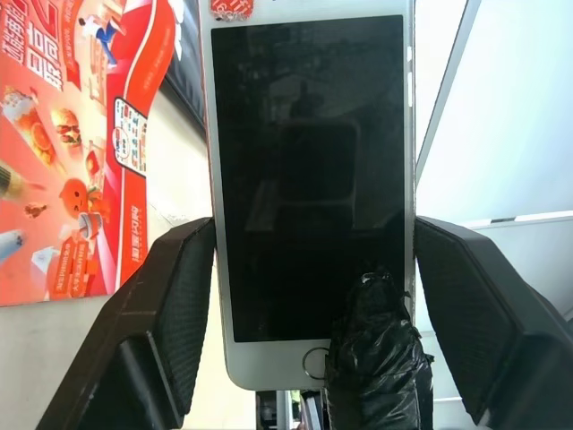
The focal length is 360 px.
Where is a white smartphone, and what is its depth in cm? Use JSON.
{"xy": [309, 81], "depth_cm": 9.4}
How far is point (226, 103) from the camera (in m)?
0.096
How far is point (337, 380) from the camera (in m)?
0.084
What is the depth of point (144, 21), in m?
0.217
